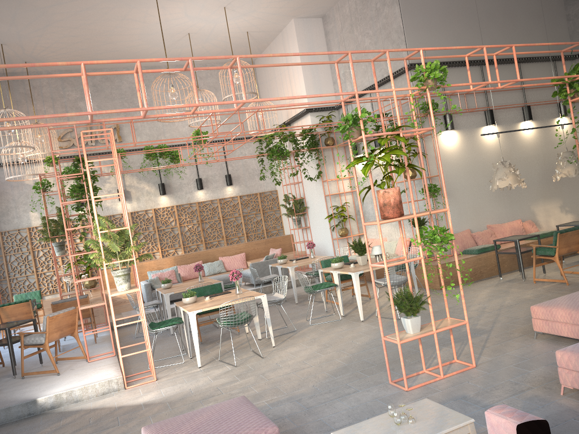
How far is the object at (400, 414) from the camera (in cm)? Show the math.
Endpoints: (388, 409), (412, 409)
Actual size ~ 17.3 cm
Size in pixels = 412 - 388 = 24 px
Focal length ~ 500 px
Distance = focal length * actual size / size in pixels = 500 * 17.3 / 24 = 360.4 cm
